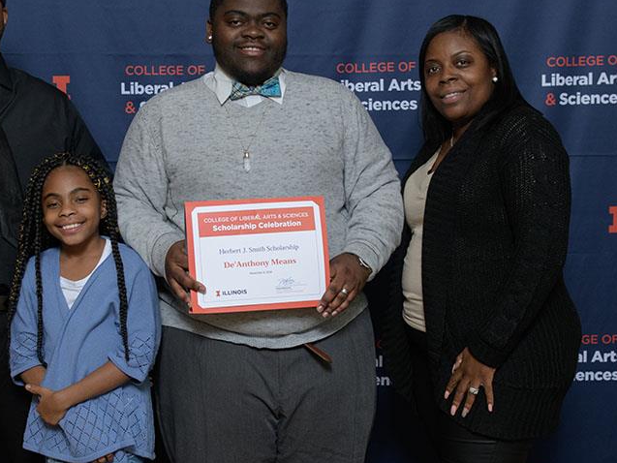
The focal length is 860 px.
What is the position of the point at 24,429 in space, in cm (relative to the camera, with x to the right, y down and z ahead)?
(-74, 52, 221)

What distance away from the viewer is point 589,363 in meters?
2.87

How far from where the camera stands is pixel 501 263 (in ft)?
6.39

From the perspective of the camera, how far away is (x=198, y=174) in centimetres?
197

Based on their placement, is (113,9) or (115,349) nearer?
(115,349)

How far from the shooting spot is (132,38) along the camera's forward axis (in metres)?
2.72

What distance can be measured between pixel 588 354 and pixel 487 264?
109cm

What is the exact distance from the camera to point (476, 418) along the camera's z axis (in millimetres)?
1955

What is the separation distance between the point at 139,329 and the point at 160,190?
0.33 metres

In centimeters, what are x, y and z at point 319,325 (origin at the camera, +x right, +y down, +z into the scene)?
(2, 22, 199)

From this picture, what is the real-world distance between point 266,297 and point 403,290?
46 centimetres

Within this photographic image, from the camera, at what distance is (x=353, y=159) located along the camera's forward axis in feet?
6.82

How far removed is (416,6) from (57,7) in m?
1.13

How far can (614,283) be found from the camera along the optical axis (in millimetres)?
2848

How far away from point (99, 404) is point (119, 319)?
0.68 feet

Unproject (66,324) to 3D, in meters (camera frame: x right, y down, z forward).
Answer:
(-0.57, 0.22, 1.99)

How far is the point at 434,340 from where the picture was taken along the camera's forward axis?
2042 millimetres

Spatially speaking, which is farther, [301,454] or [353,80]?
[353,80]

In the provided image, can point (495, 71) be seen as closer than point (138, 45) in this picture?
Yes

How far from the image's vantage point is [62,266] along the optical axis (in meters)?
2.06

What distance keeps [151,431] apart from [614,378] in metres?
1.59
